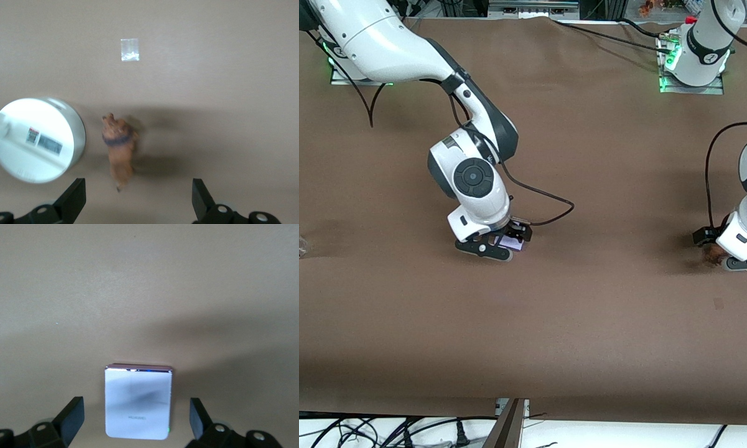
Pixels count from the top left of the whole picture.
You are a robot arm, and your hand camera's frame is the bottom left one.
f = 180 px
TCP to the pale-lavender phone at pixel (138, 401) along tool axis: 3.7 cm
